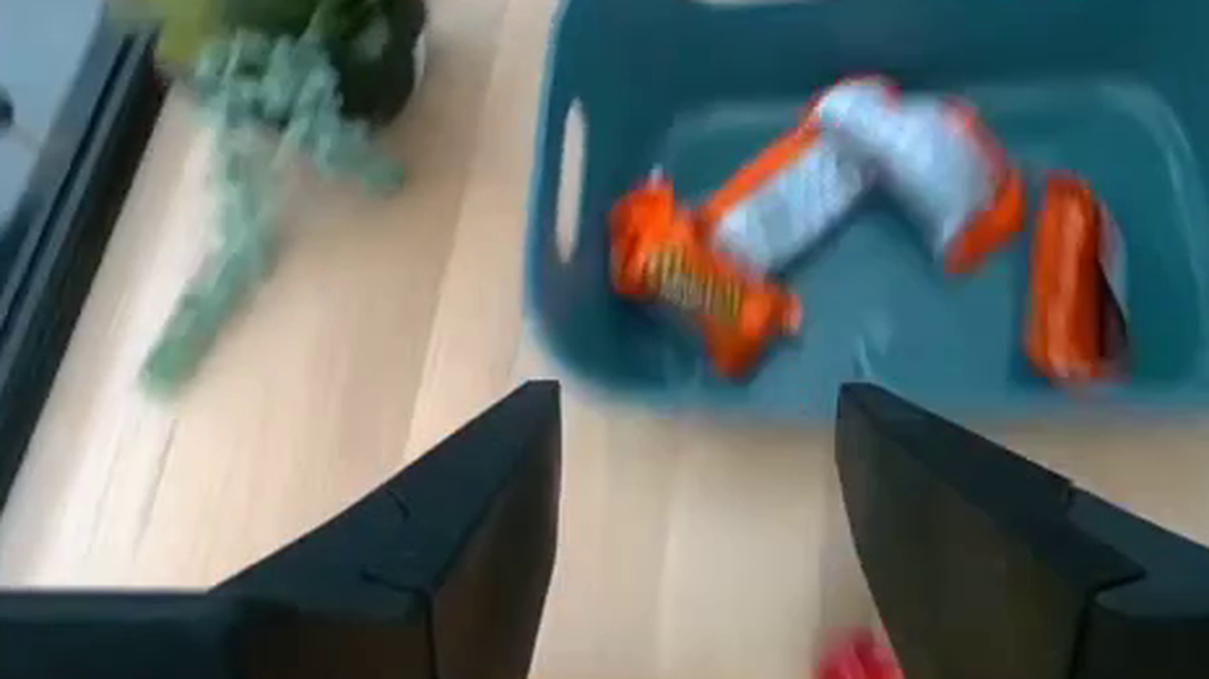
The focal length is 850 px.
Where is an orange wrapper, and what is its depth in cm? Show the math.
Position in the image: (669, 271)
Endpoints: (614, 211), (763, 348)
Apparent span = √((763 - 614)² + (348 - 211)²) = 202 px
True span ≈ 6.2 cm
Distance = focal length × true span / apparent span = 850 × 6.2 / 202 = 26.1 cm
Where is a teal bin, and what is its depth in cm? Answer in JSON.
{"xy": [1127, 58], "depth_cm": 27.1}
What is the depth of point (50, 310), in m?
0.335
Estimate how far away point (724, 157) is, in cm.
30.2
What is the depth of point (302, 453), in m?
0.298
